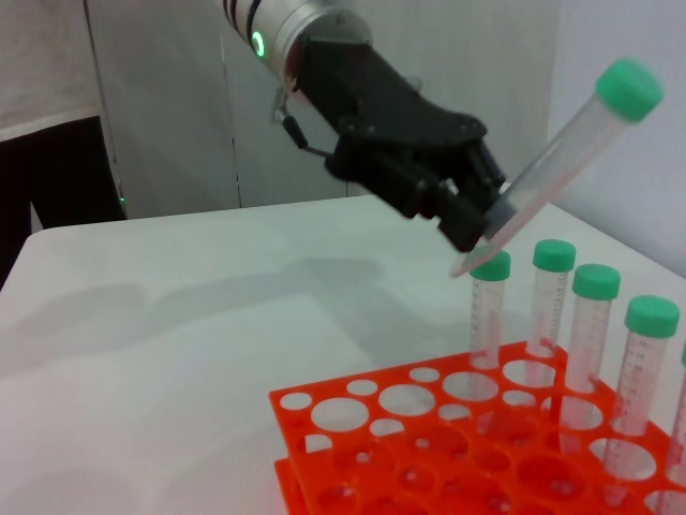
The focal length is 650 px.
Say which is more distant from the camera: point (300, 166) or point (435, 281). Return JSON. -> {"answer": "point (300, 166)"}
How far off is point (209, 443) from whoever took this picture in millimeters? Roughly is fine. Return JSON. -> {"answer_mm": 408}
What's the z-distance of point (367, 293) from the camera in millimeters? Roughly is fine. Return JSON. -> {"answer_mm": 597}
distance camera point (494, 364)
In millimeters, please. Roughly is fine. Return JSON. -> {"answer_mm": 375}
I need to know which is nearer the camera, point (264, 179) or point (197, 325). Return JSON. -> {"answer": "point (197, 325)"}
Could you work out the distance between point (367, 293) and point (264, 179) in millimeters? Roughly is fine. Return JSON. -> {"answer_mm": 1535}
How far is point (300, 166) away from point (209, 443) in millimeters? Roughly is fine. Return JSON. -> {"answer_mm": 1687}
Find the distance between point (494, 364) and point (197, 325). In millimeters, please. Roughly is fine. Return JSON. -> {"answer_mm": 269}
